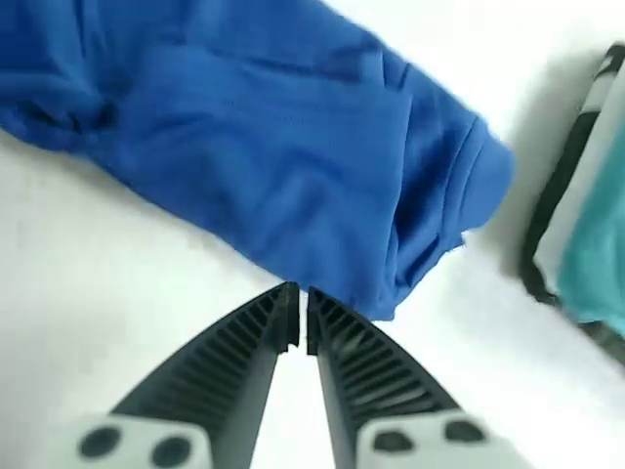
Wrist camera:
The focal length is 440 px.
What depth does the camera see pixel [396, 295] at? It's 17.7 centimeters away.
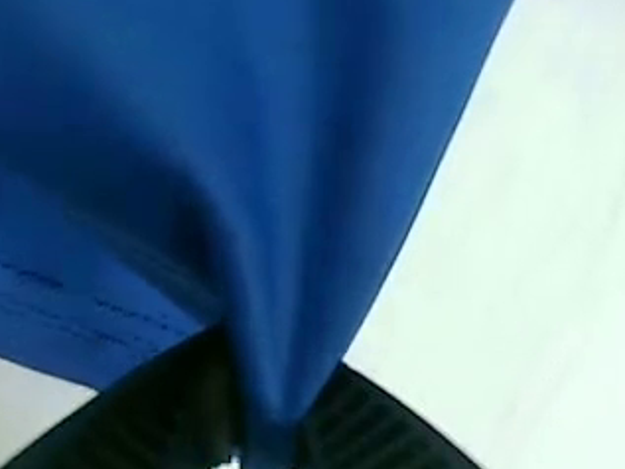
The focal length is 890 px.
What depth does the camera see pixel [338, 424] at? It's 11.0 centimeters away.
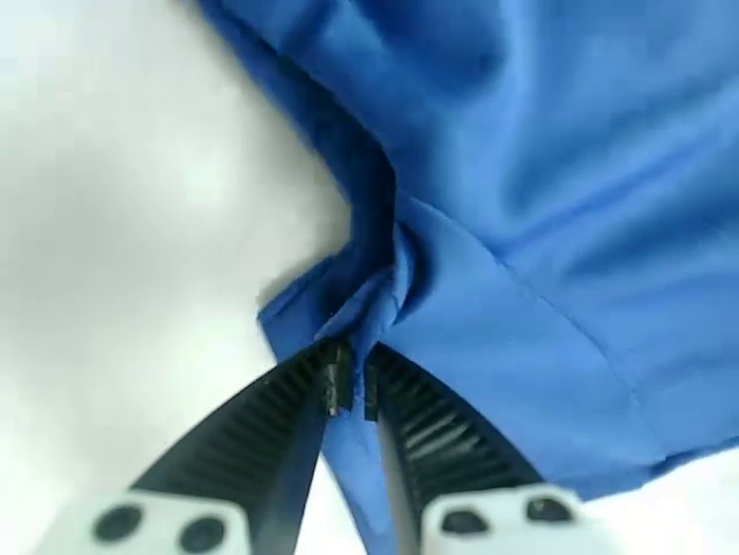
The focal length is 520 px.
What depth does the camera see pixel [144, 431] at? It's 17.5 centimeters away.
